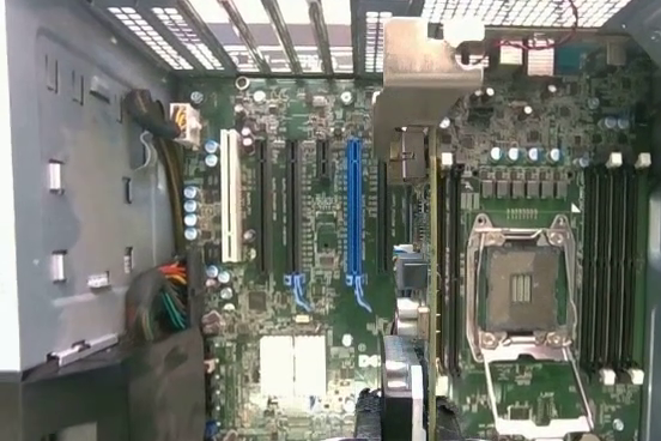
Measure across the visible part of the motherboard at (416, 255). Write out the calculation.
True span ≈ 30.5 cm
Edges: (205, 252), (644, 259)
Span in the image = √((644 − 205)² + (259 − 252)²) = 439 px
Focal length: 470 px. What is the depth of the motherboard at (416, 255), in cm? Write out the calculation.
Depth = focal length × true span ÷ span in the image = 470 × 30.5 ÷ 439 = 32.7 cm
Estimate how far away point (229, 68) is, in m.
0.302
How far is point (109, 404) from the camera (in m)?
0.201
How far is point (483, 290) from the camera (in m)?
0.328
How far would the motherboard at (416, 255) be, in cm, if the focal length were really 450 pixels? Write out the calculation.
Depth = focal length × true span ÷ span in the image = 450 × 30.5 ÷ 439 = 31.3 cm
